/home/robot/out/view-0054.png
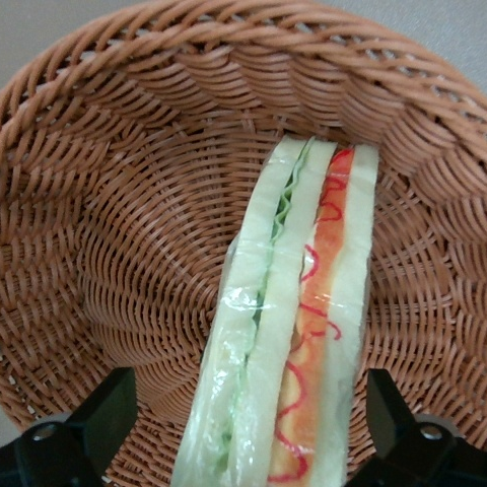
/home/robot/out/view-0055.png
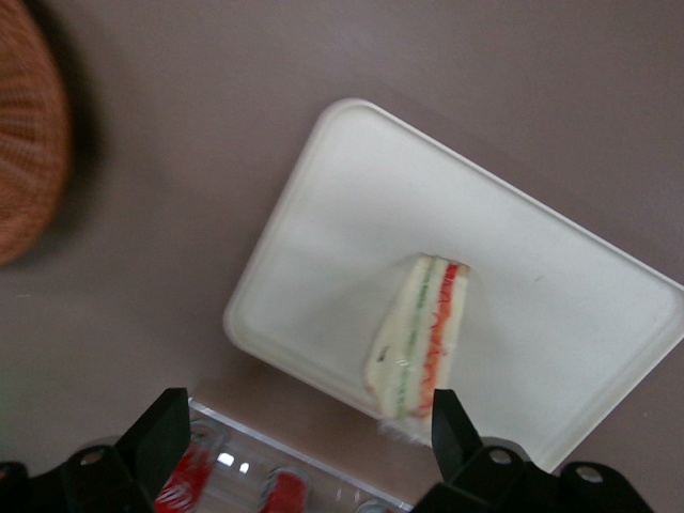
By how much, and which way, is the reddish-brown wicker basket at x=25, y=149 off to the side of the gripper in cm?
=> Left by 27.2 cm.
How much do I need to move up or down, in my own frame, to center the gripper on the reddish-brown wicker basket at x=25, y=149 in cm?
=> Up by 11.6 cm.
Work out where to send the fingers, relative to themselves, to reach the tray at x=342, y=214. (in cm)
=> Right by 1.1 cm; up by 5.9 cm; forward by 22.2 cm.
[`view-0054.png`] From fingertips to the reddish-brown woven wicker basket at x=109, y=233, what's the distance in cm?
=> 11.9 cm.
